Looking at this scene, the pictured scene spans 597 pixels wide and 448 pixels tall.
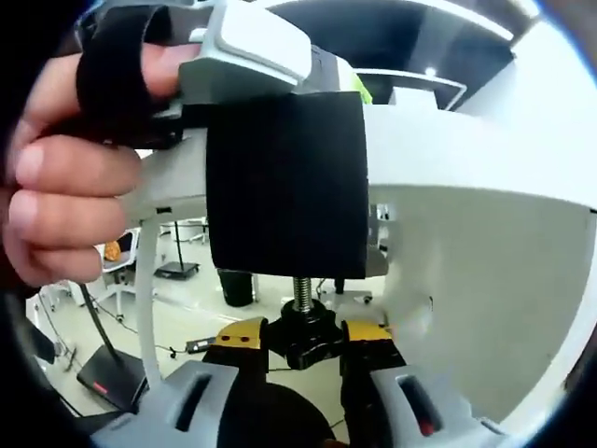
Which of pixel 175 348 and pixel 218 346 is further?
pixel 175 348

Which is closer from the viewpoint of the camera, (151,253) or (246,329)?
(246,329)

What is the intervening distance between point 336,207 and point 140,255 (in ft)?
2.064

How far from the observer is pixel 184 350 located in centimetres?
75.0

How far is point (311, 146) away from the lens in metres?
0.051

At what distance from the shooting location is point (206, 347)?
31.41 inches

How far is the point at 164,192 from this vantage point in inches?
2.63

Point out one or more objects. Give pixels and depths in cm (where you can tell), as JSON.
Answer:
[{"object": "black clamp fixture", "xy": [284, 182], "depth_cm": 5.4}, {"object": "white desk", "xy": [485, 168]}, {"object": "black knob", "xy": [312, 338], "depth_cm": 8.4}, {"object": "dark bin", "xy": [233, 285], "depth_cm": 131.5}]

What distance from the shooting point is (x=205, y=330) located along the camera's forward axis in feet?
3.194

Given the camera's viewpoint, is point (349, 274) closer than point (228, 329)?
Yes

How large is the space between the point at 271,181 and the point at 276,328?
2.98 inches

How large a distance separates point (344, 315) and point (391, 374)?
3.879 feet

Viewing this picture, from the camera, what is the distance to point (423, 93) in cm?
239.8

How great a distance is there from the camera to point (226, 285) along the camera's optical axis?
132.2 centimetres

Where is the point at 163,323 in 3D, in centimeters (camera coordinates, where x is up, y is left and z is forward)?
(-67.2, 97.4, 94.5)

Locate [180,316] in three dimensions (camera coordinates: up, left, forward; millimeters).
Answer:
(-658, 902, 1075)

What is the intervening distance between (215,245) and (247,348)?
0.047 m

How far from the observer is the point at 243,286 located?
1.348 m
